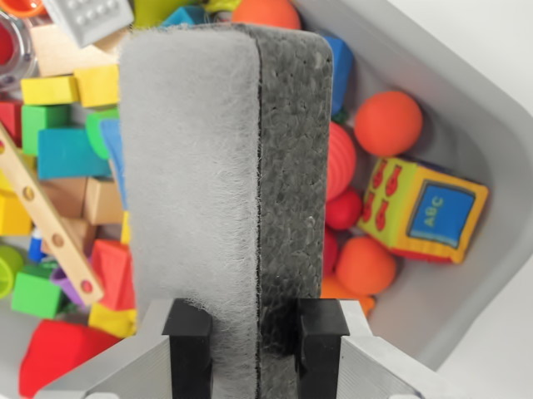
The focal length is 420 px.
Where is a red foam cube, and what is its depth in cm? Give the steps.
Position in the image: (112, 255)
Edges: (110, 240), (115, 310)
Size in the image = sqrt((115 - 110)**2 + (310 - 240)**2) = 70 px
Physical size ~ 6.5 cm
Depth = focal length * physical size / size in the image = 420 * 6.5 / 70 = 39.0 cm
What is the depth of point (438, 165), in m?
0.417
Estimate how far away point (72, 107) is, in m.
0.415
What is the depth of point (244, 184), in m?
0.119
